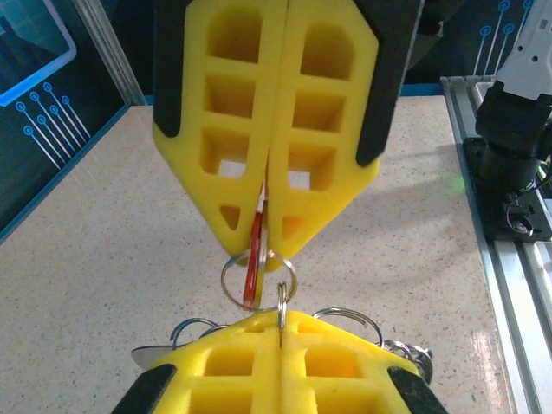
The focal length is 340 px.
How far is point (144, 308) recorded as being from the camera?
0.416 m

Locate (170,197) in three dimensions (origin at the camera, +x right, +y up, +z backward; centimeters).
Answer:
(-17.5, 1.6, -55.7)

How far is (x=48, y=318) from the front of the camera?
0.428 metres

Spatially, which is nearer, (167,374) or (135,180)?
(167,374)

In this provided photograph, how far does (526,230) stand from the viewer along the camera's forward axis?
1.284ft

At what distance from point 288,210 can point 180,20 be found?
1.74 inches

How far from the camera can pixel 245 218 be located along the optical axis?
7.7 cm

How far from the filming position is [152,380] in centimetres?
5.9

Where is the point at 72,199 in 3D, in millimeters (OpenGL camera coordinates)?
(-362, 13, -595)

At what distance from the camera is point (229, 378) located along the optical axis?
0.060 metres

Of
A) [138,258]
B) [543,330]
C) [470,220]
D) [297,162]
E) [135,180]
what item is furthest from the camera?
[135,180]

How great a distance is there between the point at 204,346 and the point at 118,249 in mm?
477

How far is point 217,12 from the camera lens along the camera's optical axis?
0.214 feet

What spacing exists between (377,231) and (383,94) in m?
0.391

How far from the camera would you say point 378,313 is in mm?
365

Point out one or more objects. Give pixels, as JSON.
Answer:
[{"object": "keyring", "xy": [282, 299]}]

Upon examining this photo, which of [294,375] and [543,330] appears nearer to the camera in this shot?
[294,375]

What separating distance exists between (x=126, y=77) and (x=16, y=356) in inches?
25.65
